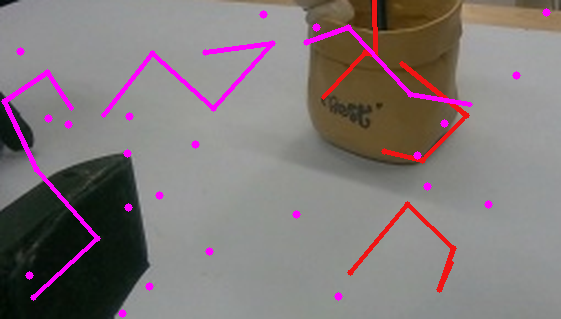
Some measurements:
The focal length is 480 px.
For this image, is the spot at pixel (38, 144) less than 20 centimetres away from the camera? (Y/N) N
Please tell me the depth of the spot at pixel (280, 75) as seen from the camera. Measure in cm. 36.7
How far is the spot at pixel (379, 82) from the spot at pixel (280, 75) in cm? 15.1
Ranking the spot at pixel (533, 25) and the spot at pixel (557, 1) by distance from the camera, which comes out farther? spot at pixel (557, 1)
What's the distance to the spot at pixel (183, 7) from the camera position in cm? 53.6
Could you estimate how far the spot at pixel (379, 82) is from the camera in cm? 22.6
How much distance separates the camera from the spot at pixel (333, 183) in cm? 25.3
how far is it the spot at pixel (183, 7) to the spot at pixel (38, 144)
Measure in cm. 25.3
